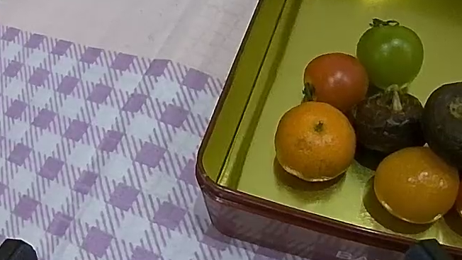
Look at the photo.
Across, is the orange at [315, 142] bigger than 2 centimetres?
yes

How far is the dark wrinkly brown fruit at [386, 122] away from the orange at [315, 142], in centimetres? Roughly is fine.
4 centimetres

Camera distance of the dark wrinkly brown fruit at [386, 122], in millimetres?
194 millimetres

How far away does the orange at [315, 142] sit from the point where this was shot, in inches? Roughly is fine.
8 inches

